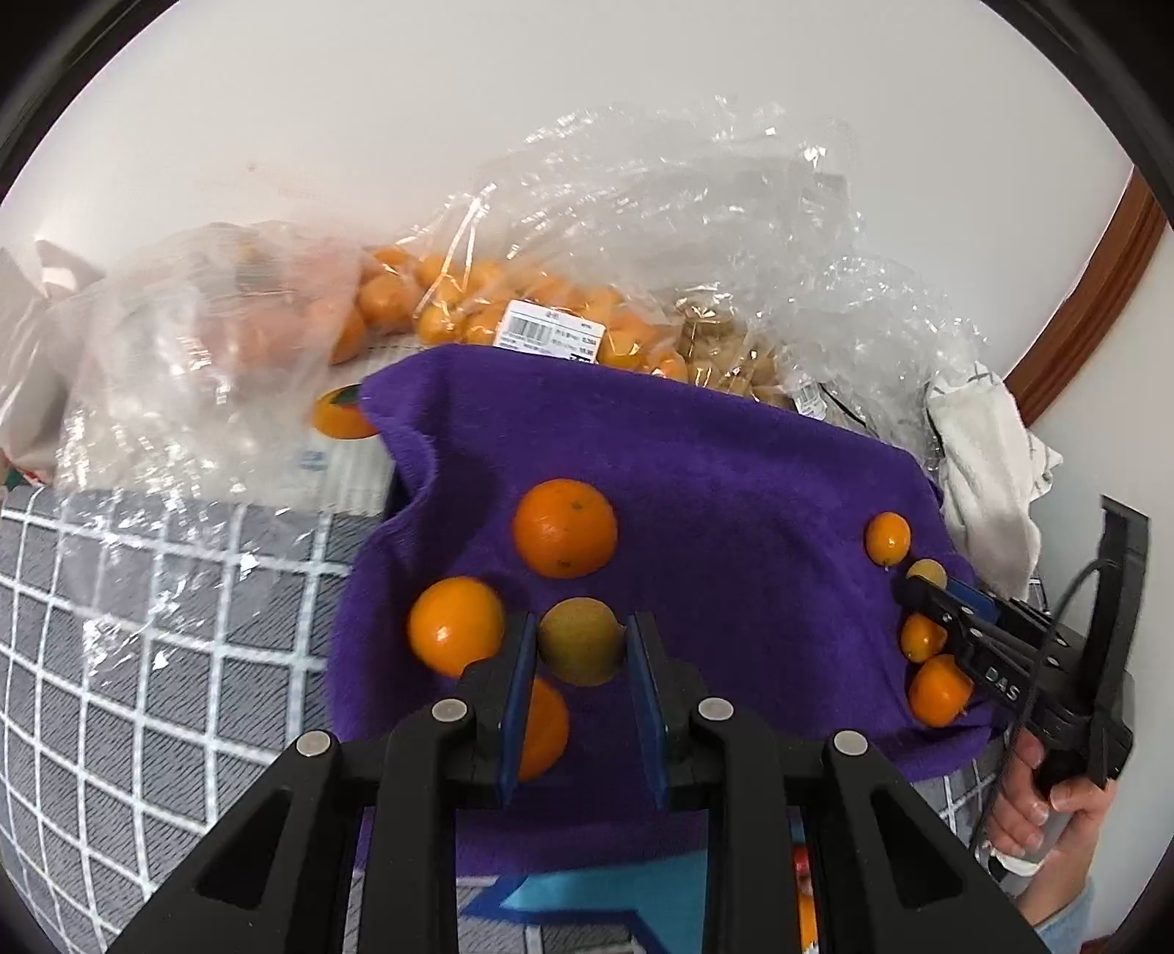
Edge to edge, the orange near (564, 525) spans 40 millimeters.
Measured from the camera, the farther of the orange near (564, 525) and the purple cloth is the purple cloth.
